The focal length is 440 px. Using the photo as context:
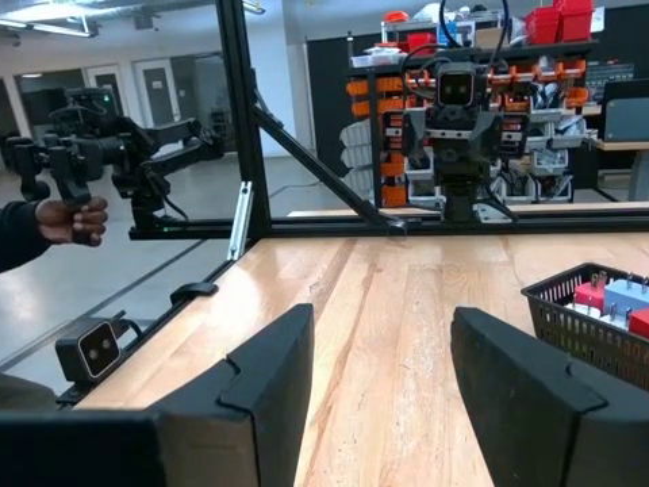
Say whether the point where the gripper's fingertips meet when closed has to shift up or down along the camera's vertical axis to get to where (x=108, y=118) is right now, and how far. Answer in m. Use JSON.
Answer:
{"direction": "up", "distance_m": 0.235}

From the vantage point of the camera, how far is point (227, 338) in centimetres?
49.6

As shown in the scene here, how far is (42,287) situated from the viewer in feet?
10.015

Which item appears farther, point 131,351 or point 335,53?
point 335,53

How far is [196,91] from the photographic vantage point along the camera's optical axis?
4.888 metres

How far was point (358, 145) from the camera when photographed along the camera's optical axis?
2683mm

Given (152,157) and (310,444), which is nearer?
(310,444)

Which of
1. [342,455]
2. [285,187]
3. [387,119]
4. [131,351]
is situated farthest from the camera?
[285,187]

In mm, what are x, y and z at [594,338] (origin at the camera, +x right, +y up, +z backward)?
(231, -81, -364)

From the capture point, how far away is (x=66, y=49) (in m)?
4.696

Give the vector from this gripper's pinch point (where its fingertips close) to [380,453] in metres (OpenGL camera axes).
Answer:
(0.027, -0.136, -0.210)

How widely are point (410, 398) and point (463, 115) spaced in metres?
0.367

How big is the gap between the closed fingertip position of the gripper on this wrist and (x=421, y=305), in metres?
0.437

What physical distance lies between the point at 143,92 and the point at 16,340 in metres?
3.301

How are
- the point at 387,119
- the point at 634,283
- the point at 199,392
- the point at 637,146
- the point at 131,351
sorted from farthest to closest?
the point at 387,119 → the point at 637,146 → the point at 131,351 → the point at 634,283 → the point at 199,392

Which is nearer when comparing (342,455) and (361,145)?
(342,455)

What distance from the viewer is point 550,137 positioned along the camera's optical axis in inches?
80.96

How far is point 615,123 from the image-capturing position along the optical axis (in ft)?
6.454

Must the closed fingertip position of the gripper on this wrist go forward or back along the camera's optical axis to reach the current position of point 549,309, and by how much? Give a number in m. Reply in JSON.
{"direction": "forward", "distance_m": 0.287}

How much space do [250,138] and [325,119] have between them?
392.6 cm

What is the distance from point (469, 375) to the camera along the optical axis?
3.61 inches

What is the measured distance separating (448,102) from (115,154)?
1.836 ft

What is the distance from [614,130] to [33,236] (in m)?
2.281

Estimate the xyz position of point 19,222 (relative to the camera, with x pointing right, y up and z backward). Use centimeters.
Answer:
(-43.2, 3.0, -62.8)

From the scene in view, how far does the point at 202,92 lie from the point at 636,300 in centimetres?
510.4

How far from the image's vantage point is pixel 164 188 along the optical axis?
0.901 m

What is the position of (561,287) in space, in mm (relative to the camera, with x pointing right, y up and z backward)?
(242, -45, -436)
